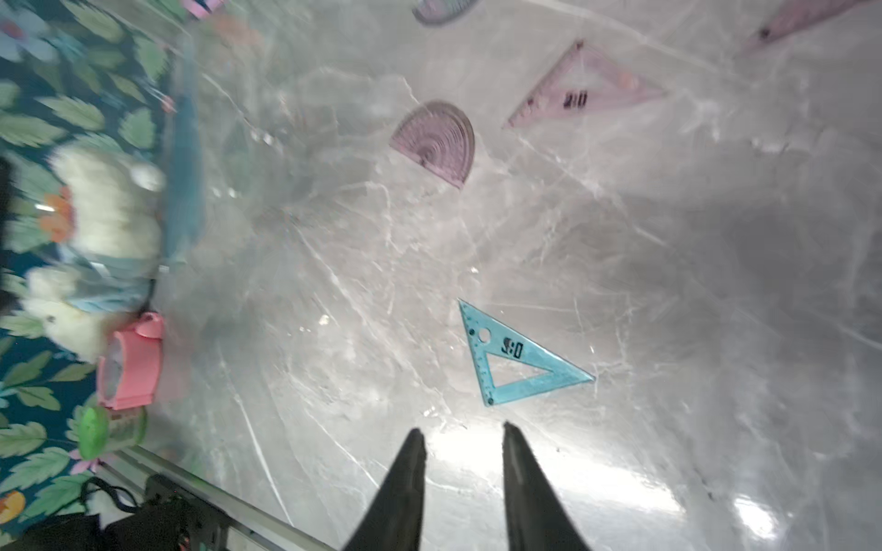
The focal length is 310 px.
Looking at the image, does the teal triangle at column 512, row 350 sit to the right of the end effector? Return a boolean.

True

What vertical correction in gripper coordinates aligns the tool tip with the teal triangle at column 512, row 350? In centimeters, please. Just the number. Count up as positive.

-6.3

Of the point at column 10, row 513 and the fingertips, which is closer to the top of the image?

The fingertips

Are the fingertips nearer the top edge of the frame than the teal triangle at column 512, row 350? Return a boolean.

False

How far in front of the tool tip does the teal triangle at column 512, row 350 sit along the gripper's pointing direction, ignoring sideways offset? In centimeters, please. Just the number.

11.5

